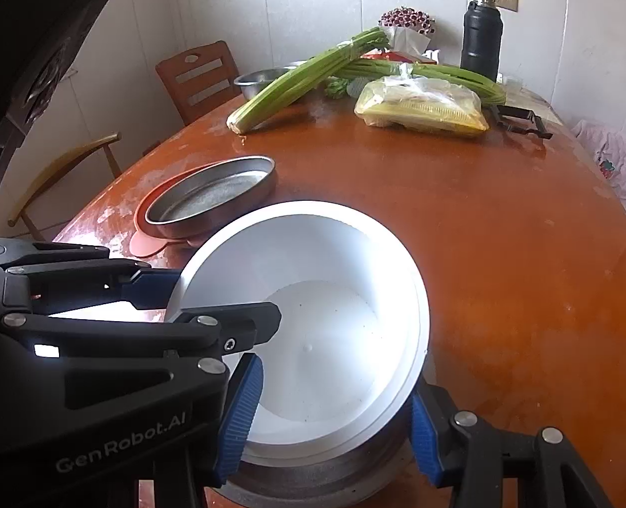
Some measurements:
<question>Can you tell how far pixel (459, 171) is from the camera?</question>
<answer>36.0 centimeters</answer>
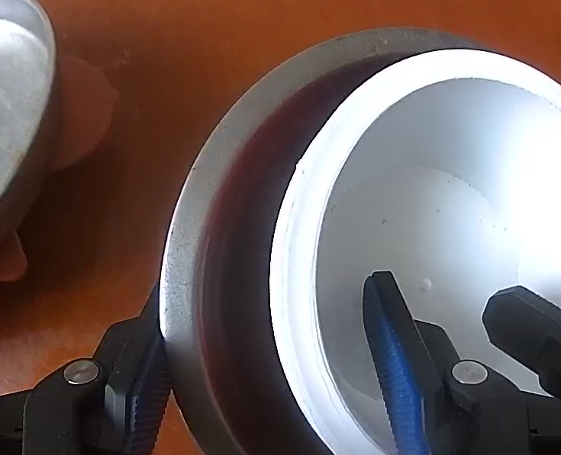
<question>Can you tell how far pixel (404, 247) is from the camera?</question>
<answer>13.8 centimeters</answer>
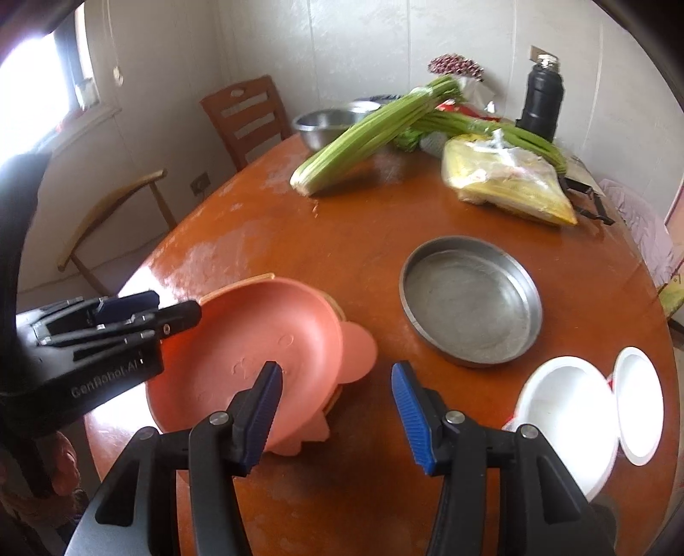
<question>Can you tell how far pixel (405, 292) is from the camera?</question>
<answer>22.1 centimeters</answer>
